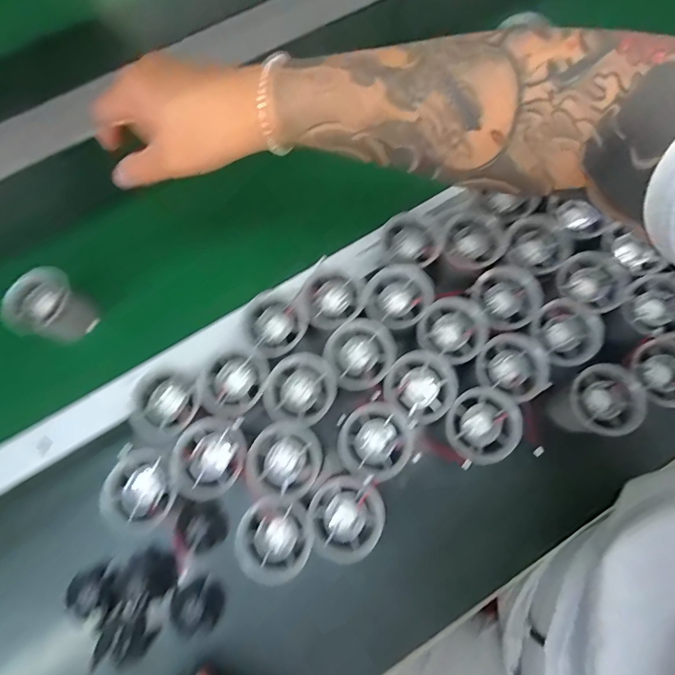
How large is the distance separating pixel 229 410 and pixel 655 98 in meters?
0.337

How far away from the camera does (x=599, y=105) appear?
20.9 centimetres

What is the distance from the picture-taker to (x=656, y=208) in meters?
0.208

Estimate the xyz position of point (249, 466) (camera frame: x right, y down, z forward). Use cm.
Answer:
(-7.1, 10.3, 31.2)

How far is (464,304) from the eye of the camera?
13.46 inches

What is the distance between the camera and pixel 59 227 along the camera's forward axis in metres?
0.600

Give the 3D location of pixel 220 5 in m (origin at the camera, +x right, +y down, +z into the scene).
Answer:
(-0.319, -0.909, 1.068)

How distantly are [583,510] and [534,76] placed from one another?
386mm

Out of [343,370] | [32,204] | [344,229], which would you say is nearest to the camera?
[343,370]

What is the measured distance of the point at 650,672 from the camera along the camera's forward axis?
0.260m

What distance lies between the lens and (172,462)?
0.314 metres

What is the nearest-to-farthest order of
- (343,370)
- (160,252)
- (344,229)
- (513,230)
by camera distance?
(343,370), (513,230), (160,252), (344,229)

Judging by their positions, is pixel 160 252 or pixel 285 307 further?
pixel 160 252

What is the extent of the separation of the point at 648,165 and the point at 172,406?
14.24 inches

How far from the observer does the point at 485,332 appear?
338 mm

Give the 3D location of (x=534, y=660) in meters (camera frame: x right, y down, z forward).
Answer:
(0.192, 0.314, 0.380)

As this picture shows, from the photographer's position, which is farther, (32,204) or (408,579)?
(32,204)

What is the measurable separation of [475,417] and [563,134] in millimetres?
213

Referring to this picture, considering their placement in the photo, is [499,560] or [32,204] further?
[32,204]

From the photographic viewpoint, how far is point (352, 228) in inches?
17.89

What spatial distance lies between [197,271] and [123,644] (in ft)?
1.118

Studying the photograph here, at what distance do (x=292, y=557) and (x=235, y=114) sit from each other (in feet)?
1.092

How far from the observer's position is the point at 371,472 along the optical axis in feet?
1.019
